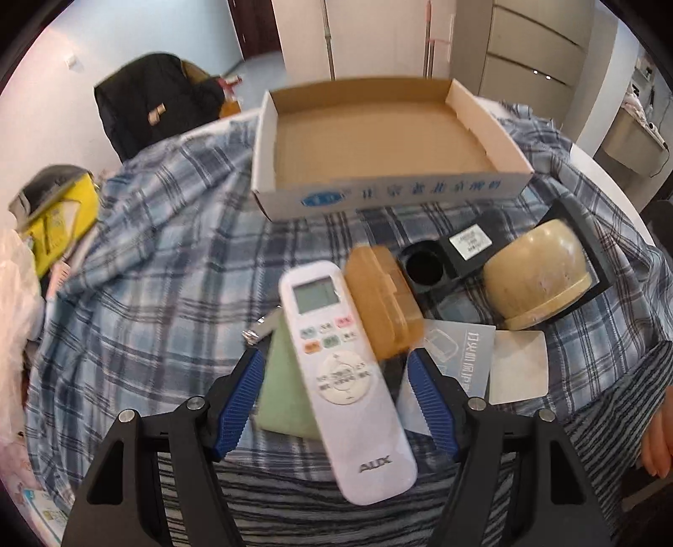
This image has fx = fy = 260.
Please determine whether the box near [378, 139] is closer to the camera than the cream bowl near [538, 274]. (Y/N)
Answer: N
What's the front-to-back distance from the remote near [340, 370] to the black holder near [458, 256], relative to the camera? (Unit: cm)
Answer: ~3.1 centimeters
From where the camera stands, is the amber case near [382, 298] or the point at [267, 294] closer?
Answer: the amber case near [382, 298]
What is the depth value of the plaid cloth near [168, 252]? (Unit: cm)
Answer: ~20.6 centimeters
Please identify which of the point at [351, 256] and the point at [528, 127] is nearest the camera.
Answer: the point at [351, 256]
